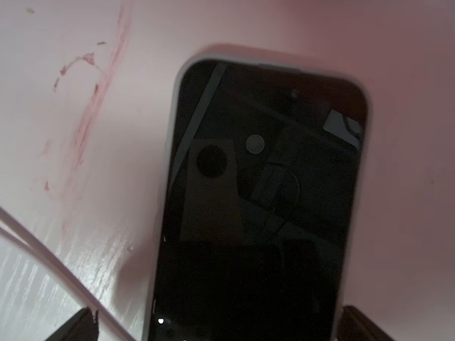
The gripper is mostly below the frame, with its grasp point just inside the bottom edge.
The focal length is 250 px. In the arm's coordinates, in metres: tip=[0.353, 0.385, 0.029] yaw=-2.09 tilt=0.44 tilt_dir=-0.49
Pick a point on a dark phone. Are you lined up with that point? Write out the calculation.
Dark phone: at (262, 211)
Spot straight below the gripper: (214, 310)
Gap right in the image: about 0.018 m
Gap up in the image: about 0.038 m
Image right, in the arm's axes = (cos(yaw), sin(yaw)) = (cos(-2.09), sin(-2.09)) = (-0.496, -0.868)
Image up, in the arm's axes = (-sin(yaw), cos(yaw)) = (0.868, -0.496)
Move = gap right * image right + gap up * image up = 0.018 * (-0.496, -0.868) + 0.038 * (0.868, -0.496) = (0.024, -0.034) m
Target = tip + move = (0.353, 0.385) + (0.024, -0.034) = (0.377, 0.351) m
Distance to move = sqrt(0.024^2 + (-0.034)^2) = 0.042 m
Lined up (within 0.02 m)? 0.042 >= 0.02, so no
